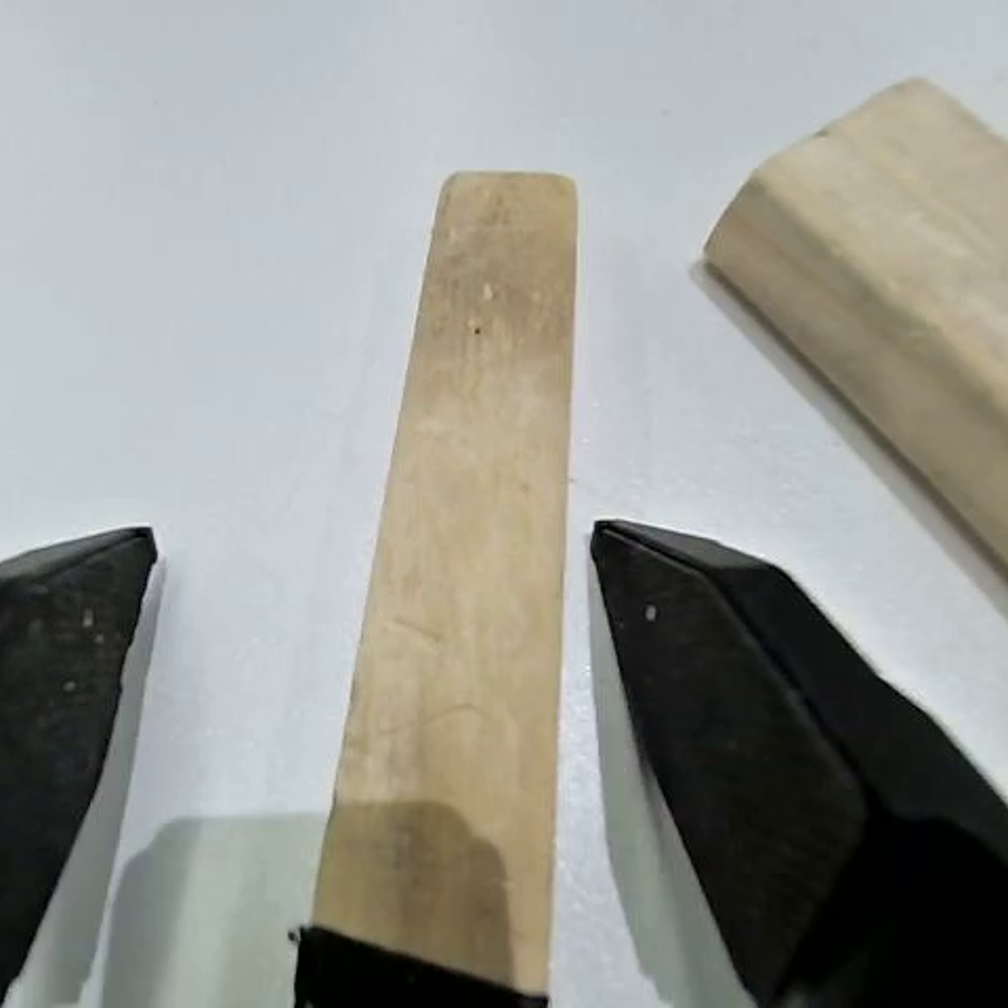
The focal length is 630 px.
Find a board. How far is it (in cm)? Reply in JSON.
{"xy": [437, 838], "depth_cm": 7.2}
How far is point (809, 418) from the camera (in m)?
0.11
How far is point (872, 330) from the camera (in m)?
0.10
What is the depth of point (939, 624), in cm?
9.6
